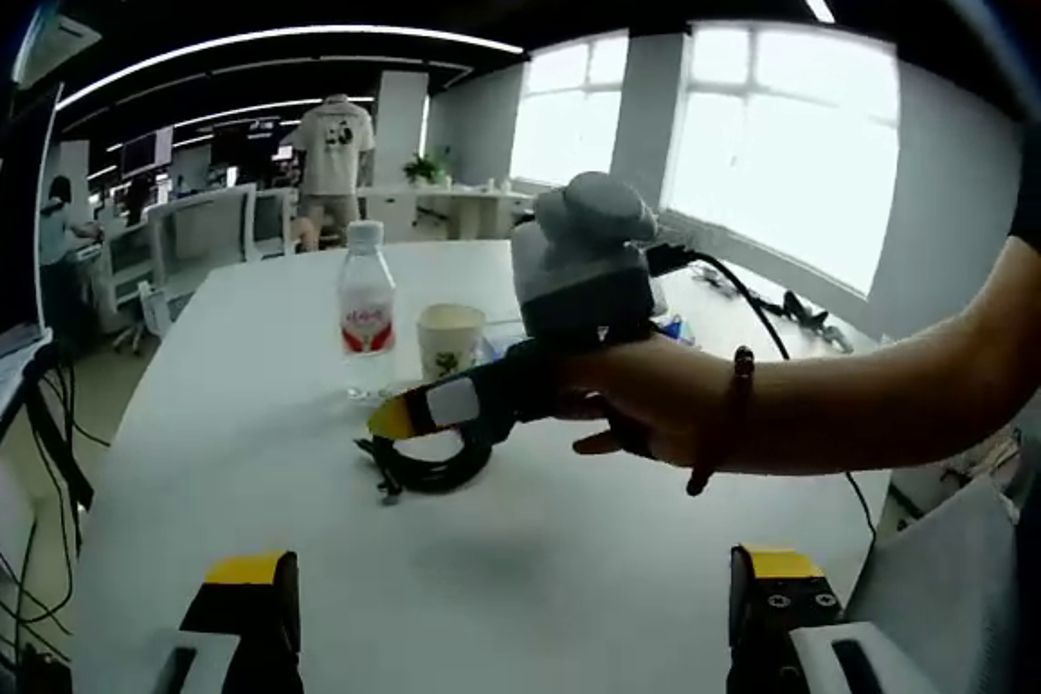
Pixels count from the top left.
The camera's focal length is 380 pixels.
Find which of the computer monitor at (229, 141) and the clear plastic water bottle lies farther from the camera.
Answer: computer monitor
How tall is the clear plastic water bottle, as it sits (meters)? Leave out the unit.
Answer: 0.166
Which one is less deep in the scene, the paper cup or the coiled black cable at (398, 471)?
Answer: coiled black cable
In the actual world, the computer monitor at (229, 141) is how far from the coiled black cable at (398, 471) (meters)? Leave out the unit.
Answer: 3.395
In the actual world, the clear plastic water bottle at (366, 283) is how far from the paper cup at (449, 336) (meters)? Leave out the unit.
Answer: 0.091
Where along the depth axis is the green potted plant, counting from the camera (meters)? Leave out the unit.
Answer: 3.123
